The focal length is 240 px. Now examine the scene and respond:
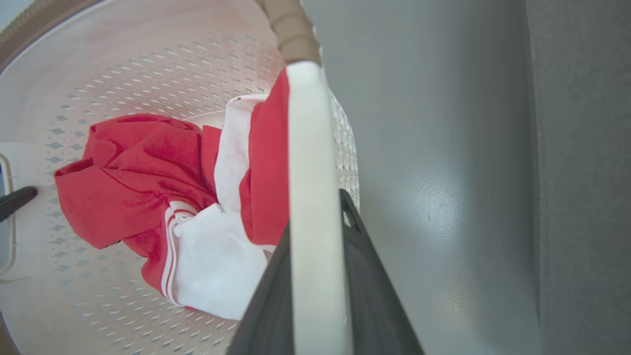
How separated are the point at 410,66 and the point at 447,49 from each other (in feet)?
0.176

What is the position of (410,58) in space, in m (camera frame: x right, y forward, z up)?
(0.138, 0.346, 0.172)

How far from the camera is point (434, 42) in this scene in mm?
340

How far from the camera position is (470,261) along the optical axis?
306 mm

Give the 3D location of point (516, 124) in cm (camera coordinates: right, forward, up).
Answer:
(25.4, 29.8, 6.7)

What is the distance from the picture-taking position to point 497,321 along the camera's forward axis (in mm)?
293

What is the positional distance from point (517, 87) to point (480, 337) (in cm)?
32.3

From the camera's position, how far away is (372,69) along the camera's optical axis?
352 mm

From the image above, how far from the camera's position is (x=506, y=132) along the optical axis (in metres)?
0.301

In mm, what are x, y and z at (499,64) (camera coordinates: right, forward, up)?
(241, 308, 148)

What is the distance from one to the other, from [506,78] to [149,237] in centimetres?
43.9

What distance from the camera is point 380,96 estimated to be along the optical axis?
35.0cm

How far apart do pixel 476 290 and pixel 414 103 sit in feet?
0.857

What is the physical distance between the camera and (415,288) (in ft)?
1.011

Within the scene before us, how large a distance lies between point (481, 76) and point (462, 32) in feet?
0.235

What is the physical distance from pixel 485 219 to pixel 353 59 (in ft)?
0.933

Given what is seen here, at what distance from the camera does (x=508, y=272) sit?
0.292 meters

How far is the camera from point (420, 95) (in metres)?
0.339
